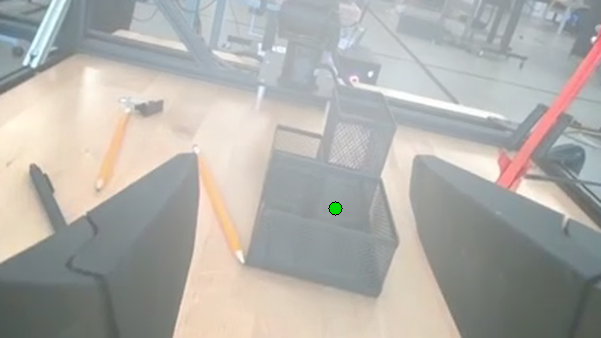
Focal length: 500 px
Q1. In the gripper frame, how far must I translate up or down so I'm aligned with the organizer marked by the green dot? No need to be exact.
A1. Looks like 8 inches down.

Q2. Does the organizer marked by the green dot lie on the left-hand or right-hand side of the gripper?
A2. I'd say right.

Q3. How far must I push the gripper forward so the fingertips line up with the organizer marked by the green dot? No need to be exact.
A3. Still 13 inches.

